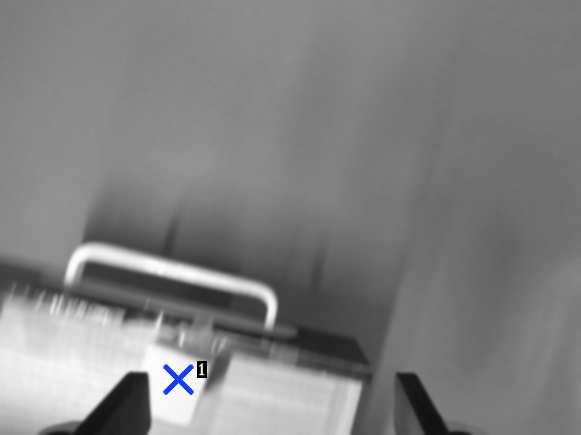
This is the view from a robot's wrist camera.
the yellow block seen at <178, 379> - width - 4.4 centimeters
